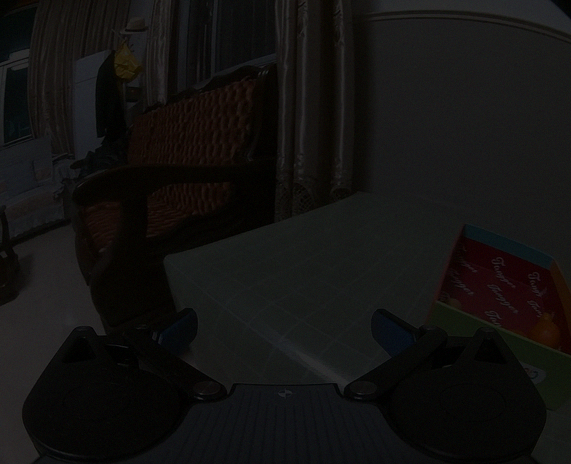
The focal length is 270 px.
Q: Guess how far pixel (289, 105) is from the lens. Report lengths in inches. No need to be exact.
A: 25 in
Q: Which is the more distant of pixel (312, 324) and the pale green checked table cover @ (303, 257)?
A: the pale green checked table cover @ (303, 257)
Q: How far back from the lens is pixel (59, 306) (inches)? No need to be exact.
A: 37 in
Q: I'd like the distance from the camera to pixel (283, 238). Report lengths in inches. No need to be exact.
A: 16 in
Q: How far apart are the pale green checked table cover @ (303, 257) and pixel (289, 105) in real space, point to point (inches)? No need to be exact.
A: 19 in
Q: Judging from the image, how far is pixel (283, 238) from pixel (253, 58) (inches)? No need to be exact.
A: 47 in
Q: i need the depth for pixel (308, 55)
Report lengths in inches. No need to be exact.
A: 22 in
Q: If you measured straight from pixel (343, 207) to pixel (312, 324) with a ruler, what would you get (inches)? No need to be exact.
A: 14 in
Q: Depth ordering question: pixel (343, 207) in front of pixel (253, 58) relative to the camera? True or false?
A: true
